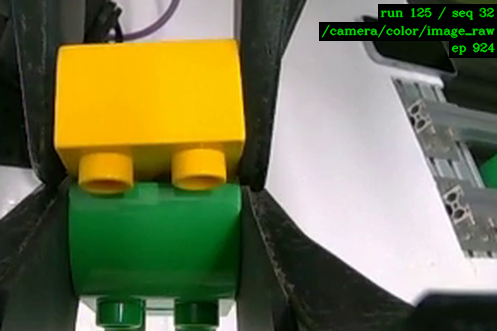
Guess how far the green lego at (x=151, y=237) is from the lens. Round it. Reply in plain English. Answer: The estimated depth of the green lego at (x=151, y=237) from the camera is 12 cm.
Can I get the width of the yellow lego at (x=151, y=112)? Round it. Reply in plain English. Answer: The real width of the yellow lego at (x=151, y=112) is roughly 3 cm.
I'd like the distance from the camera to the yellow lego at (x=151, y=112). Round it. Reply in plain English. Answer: From where the picture was taken, the yellow lego at (x=151, y=112) is about 11 cm away.
